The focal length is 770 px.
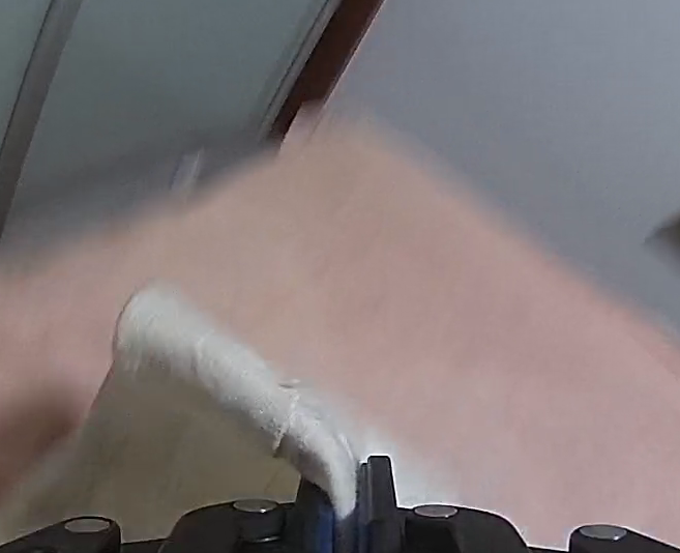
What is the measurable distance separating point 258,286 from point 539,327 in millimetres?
261

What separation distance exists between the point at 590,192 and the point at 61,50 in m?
1.091

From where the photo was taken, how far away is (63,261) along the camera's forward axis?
14.27 inches

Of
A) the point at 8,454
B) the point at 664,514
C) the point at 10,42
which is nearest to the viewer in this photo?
the point at 8,454

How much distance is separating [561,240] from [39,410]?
1.435 m

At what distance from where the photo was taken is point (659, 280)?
5.017 feet

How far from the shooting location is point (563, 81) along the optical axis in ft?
4.910

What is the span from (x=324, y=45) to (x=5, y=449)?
1.422 meters

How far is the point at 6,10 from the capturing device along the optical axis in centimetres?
71.3

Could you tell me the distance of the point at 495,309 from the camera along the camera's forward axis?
58.3 centimetres

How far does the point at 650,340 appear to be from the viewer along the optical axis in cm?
70.9

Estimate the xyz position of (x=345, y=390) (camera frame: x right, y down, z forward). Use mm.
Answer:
(3, 61, 413)

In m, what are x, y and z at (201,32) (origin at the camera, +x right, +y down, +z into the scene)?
(-0.209, -0.367, 1.126)

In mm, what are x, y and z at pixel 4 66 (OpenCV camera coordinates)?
(-361, -227, 767)

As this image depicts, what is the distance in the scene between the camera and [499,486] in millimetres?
419

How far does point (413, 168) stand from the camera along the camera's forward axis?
2.360ft

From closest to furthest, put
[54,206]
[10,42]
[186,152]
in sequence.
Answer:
1. [10,42]
2. [54,206]
3. [186,152]

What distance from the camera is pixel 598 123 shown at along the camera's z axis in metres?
1.494

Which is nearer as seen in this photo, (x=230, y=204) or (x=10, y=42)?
(x=230, y=204)

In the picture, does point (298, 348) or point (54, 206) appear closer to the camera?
point (298, 348)

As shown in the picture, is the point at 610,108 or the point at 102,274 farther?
the point at 610,108

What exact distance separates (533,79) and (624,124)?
206 millimetres

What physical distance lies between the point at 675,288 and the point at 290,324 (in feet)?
4.280
